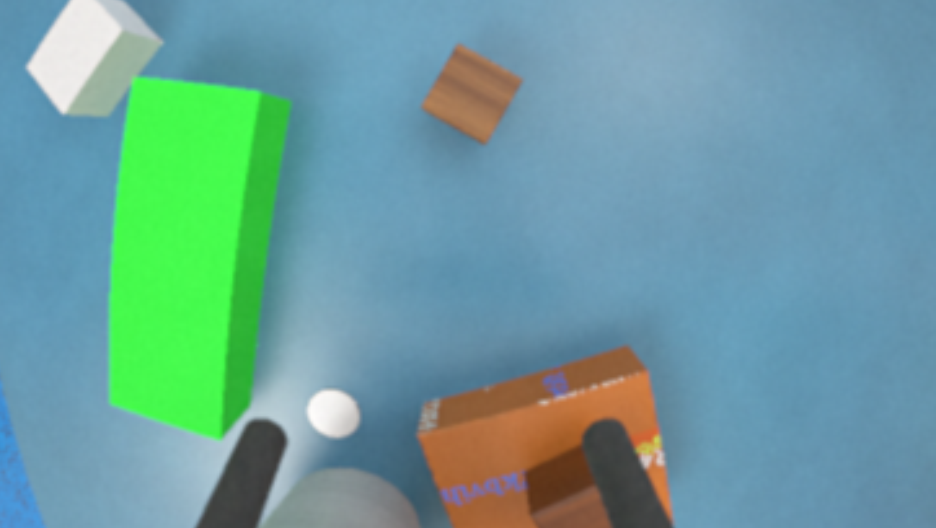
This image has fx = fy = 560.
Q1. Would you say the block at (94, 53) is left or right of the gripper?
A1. Left

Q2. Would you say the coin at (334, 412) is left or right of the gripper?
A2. Left

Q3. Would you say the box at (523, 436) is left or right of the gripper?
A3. Right

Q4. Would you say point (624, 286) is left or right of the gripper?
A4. Right

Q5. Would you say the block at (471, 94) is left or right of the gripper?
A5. Right

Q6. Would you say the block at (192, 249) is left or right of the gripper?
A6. Left

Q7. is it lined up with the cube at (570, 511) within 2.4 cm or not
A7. No

